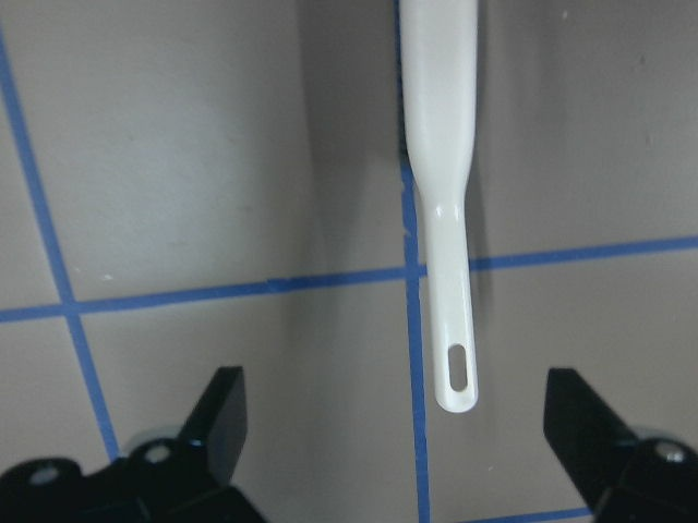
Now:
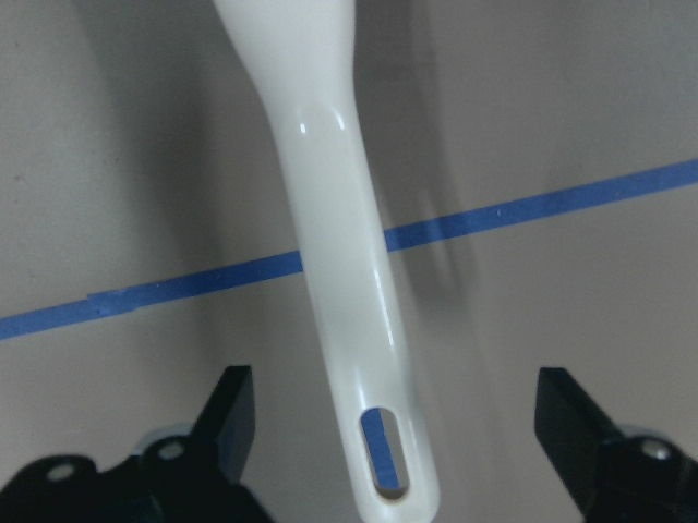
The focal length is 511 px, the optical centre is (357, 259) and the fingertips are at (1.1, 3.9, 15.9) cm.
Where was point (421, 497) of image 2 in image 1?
[471, 392]
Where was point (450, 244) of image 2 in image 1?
[481, 275]
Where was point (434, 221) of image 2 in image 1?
[474, 261]
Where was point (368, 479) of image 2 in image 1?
[447, 378]
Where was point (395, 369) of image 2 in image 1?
[467, 327]
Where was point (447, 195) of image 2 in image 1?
[483, 247]
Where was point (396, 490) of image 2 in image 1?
[459, 386]
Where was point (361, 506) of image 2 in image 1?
[440, 393]
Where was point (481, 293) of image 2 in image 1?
[495, 306]
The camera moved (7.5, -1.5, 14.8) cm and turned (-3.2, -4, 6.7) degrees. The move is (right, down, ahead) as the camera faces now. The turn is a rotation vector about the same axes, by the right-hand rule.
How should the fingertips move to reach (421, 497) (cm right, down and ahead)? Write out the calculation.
In image 1: (471, 392)
Lens distortion: small
Corrected for the turn = (471, 392) rotated by (3.2, 4, -6.7) degrees = (521, 348)
Disparity in y = 348 - 497 = -149 px
Pixels from centre = 348 - 259 = 89 px
Depth = (focal length * move down - pixels from centre * move ahead) / disparity = (511 * (-1.5) - 89 * 14.8) / (-149) = (-766.5 - 1317.2) / (-149) = -2083.7 / (-149) = 14.0 cm
Right of the camera = (x - centre x) * depth / focal length = (421 - 357) * 14.0 / 511 = 1.8 cm
Down from the camera = (y - centre y) * depth / focal length = (497 - 259) * 14.0 / 511 = 6.5 cm
Offset = (right, down, depth) - fingertips = (1.8, 6.5, 14.0) - (1.1, 3.9, 15.9) = (0.7, 2.6, -1.9) cm
Would closing now pinch that exact spot? no
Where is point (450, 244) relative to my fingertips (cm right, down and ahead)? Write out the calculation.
In image 1: (481, 275)
Lens distortion: small
Corrected for the turn = (481, 275) rotated by (3.2, 4, -6.7) degrees = (519, 230)
Disparity in x = 519 - 450 = 69 px
Pixels from centre = 519 - 357 = 162 px
Depth = (focal length * move right - pixels from centre * move ahead) / disparity = (511 * 7.5 - 162 * 14.8) / 69 = (3832.5 - 2397.6) / 69 = 1434.9 / 69 = 20.8 cm
Right of the camera = (x - centre x) * depth / focal length = (450 - 357) * 20.8 / 511 = 3.8 cm
Down from the camera = (y - centre y) * depth / focal length = (244 - 259) * 20.8 / 511 = -0.6 cm
Offset = (right, down, depth) - fingertips = (3.8, -0.6, 20.8) - (1.1, 3.9, 15.9) = (2.7, -4.5, 4.9) cm
Would closing now pinch that exact spot? no
